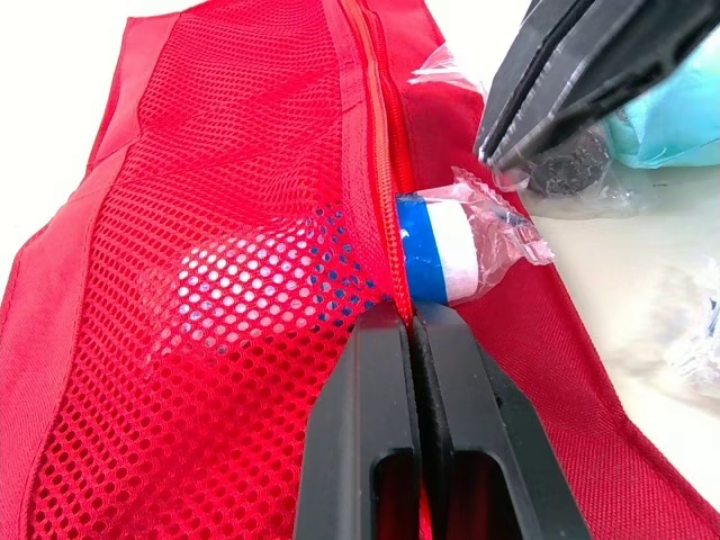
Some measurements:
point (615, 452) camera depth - 0.105 m.
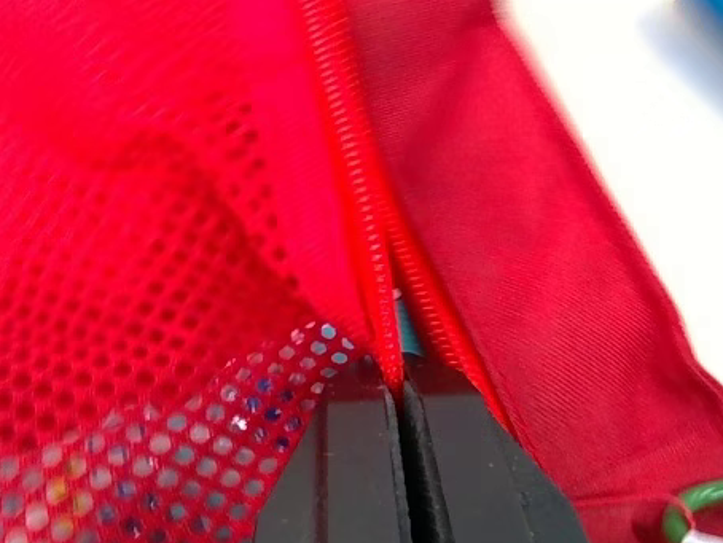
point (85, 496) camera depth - 0.101 m.
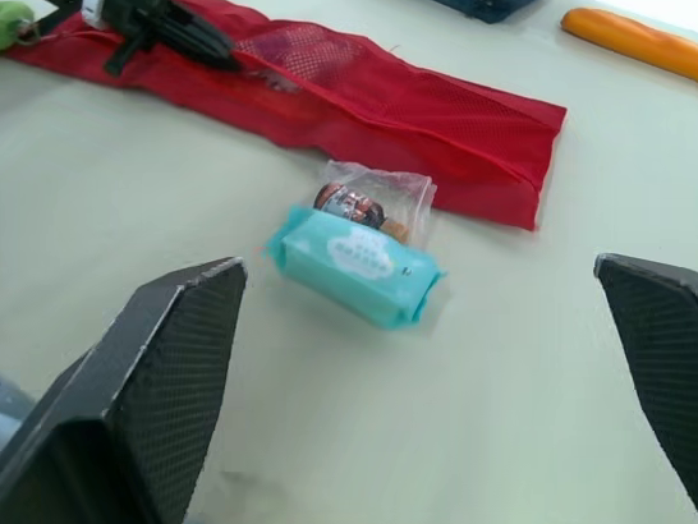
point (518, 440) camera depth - 0.228 m.
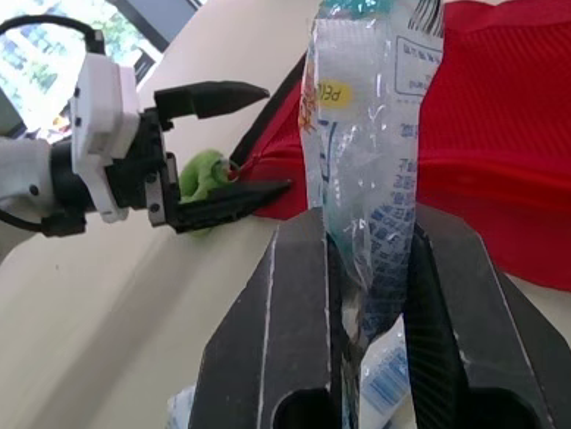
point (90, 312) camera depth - 0.457 m.
